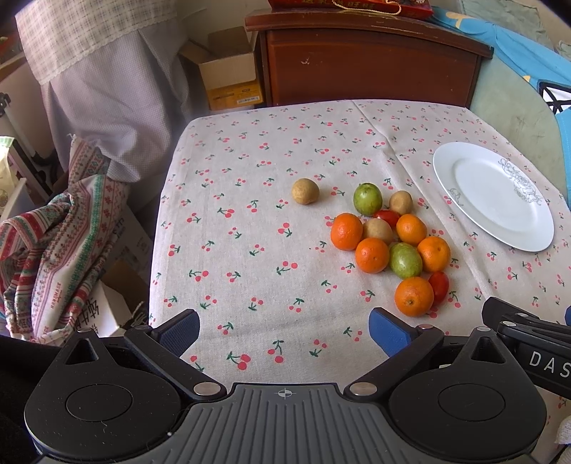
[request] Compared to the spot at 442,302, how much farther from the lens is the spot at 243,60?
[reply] 26.9cm
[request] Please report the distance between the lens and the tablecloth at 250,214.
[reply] 26.7cm
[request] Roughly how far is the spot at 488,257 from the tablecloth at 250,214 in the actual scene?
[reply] 25.4cm
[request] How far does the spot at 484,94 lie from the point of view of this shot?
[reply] 37.8cm
